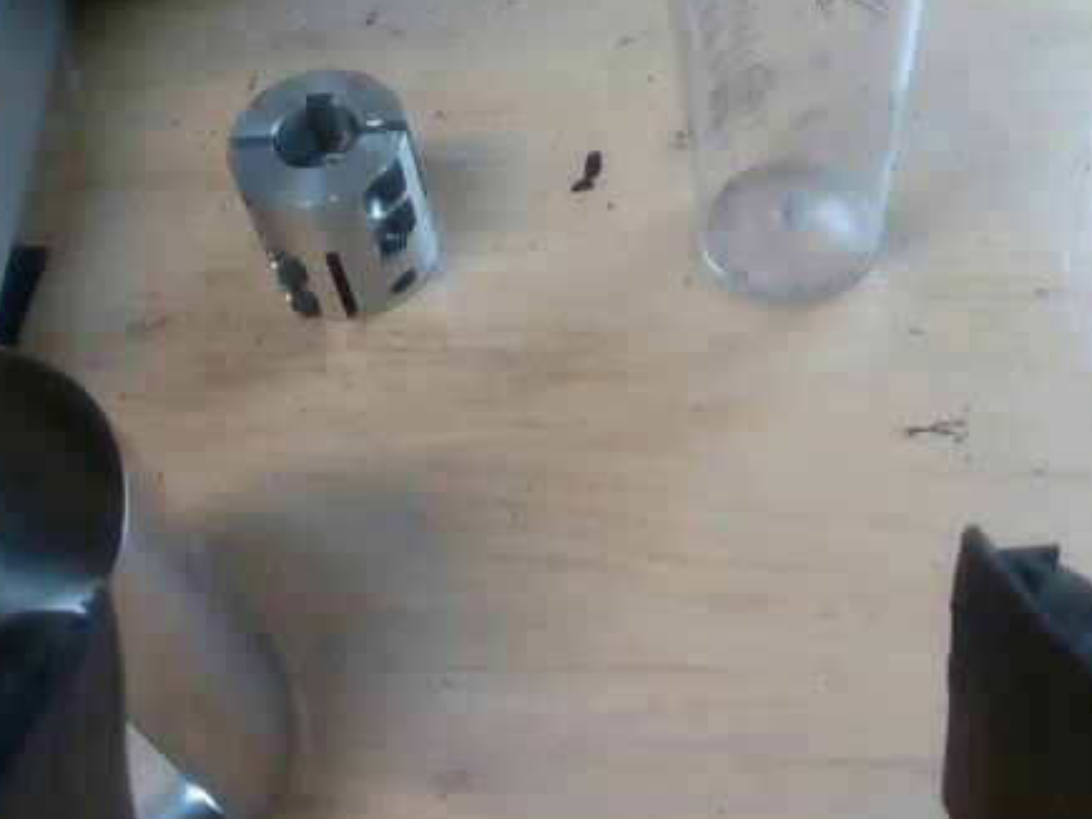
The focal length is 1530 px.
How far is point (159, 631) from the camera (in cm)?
23.7
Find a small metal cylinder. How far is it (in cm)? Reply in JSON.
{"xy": [322, 149], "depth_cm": 35.0}
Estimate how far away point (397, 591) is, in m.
0.316
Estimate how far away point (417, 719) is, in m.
0.299
